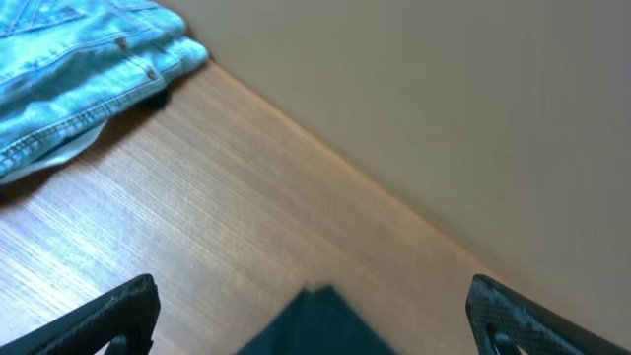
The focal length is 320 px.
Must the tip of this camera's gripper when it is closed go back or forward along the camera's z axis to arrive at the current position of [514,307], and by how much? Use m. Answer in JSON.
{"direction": "back", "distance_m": 0.021}

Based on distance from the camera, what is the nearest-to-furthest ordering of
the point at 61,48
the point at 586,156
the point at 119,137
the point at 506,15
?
the point at 506,15 → the point at 586,156 → the point at 61,48 → the point at 119,137

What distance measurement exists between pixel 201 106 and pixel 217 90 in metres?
0.033

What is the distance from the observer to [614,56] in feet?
0.608

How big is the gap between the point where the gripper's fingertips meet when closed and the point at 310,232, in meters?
0.213

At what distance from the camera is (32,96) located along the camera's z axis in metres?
0.246

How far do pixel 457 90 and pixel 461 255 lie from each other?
0.189 metres

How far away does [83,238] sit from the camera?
0.801ft

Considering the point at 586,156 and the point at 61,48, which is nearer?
the point at 586,156

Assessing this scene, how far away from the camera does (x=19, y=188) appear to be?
250mm

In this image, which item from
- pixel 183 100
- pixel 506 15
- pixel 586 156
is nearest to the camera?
pixel 506 15

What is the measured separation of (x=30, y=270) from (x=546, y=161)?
0.388 meters

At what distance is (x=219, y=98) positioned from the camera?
366 millimetres

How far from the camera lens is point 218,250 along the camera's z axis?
271 millimetres

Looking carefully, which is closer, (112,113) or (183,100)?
(112,113)

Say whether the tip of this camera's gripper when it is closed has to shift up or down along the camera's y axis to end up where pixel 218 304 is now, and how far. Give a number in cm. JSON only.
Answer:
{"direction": "down", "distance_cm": 6.4}

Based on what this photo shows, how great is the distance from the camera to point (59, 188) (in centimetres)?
25.9

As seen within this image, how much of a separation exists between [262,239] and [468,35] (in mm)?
228

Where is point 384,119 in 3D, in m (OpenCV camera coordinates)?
(0.064, -0.056, 0.305)

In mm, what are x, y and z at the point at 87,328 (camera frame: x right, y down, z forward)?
(-48, 32, 67)

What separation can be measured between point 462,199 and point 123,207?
310 mm

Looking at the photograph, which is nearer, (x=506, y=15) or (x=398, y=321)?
(x=506, y=15)

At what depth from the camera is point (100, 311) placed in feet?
0.232

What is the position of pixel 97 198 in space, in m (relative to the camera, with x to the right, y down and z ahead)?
(-0.182, 0.017, 0.264)

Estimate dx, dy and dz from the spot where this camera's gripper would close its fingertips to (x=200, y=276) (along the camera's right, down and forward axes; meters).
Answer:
(-0.092, 0.045, 0.160)

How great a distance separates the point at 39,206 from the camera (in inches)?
9.72

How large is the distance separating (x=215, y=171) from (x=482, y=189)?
0.254 m
